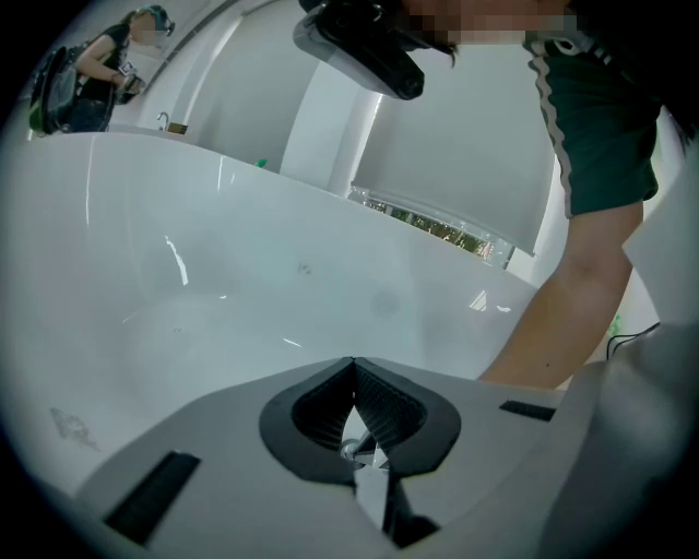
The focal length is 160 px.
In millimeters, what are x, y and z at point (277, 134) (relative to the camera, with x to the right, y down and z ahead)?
(-346, -676, 583)

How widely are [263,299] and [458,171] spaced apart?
766 millimetres

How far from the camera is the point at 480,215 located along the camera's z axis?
46.9 centimetres

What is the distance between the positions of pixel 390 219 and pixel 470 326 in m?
0.305

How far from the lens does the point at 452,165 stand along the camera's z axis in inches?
17.77

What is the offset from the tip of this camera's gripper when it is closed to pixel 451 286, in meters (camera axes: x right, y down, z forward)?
(0.205, -0.039, 0.214)

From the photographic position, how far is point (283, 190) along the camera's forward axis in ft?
1.318

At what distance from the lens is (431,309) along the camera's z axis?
1.151 feet

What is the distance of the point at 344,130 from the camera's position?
1.297ft

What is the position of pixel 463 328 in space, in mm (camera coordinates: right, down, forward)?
(259, 112, 336)

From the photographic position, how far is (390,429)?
0.070 metres

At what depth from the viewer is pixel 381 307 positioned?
1.277 ft

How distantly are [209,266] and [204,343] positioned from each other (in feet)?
0.813

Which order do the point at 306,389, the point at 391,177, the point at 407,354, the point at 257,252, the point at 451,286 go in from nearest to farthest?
the point at 306,389
the point at 451,286
the point at 407,354
the point at 257,252
the point at 391,177

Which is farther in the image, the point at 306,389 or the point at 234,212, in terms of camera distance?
the point at 234,212

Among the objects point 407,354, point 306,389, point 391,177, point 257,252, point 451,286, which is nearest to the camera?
point 306,389

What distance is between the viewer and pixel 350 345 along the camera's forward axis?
427 mm

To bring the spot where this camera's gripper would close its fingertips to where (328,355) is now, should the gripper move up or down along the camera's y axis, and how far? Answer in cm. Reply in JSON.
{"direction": "down", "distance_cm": 15.5}

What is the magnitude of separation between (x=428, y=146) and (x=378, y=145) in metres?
0.181

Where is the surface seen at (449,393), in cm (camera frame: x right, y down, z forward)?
(4.4, 5.1, 5.9)

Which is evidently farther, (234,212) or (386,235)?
(234,212)

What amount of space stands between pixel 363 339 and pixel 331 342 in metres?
0.089

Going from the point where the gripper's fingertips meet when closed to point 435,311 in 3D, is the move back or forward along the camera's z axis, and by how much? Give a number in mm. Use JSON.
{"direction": "forward", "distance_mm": 239}

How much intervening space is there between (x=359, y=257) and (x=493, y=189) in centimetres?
54.2

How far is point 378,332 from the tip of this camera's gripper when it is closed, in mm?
310

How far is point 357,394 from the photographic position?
0.315 ft
